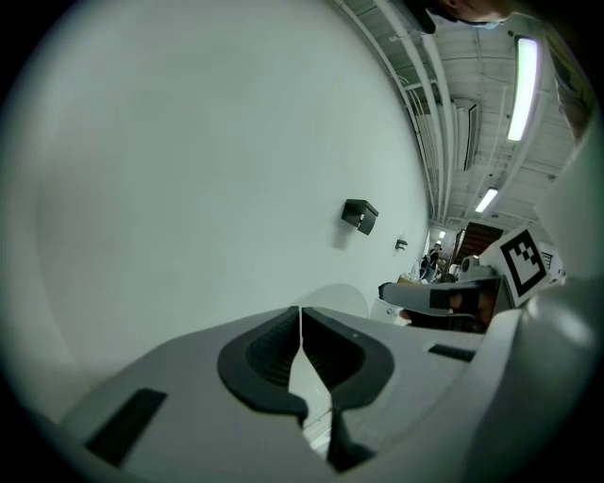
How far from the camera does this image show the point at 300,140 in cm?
42.4

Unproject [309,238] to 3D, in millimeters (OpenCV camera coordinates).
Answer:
(29, -2, 547)

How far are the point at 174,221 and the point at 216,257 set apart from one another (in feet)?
0.464

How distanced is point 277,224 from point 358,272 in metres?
0.684

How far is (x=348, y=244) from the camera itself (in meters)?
0.735

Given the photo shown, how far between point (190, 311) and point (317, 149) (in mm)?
680

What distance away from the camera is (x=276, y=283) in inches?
19.58

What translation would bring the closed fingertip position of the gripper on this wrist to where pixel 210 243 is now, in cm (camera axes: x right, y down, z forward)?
(-24.4, -4.0, 22.6)

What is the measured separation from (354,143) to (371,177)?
0.238 m

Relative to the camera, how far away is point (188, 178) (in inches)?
10.54

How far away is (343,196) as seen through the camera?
2.044 ft

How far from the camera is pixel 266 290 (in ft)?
1.563

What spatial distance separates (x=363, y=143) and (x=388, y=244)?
0.891 m

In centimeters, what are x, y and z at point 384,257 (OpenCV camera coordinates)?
(75.1, 16.6, 118.0)

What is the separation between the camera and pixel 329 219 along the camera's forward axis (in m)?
0.597

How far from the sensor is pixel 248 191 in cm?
36.8

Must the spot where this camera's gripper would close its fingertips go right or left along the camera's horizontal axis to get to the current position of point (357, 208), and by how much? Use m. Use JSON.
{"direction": "right", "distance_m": 0.237}

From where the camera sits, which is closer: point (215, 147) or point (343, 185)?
point (215, 147)

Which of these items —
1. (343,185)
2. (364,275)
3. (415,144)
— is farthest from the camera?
(415,144)

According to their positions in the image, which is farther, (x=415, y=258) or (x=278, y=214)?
(x=415, y=258)

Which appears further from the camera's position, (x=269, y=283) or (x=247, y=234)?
(x=269, y=283)

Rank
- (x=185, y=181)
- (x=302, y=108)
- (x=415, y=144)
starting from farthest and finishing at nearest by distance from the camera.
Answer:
(x=415, y=144), (x=302, y=108), (x=185, y=181)

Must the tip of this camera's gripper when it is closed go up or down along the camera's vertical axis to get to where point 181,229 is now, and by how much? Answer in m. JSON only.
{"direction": "up", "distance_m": 0.075}

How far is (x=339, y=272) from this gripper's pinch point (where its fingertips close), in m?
0.672

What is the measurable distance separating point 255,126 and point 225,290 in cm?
48.0

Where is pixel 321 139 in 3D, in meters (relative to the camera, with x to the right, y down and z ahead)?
(0.074, -0.378, 0.473)

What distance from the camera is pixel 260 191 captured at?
38.9 cm
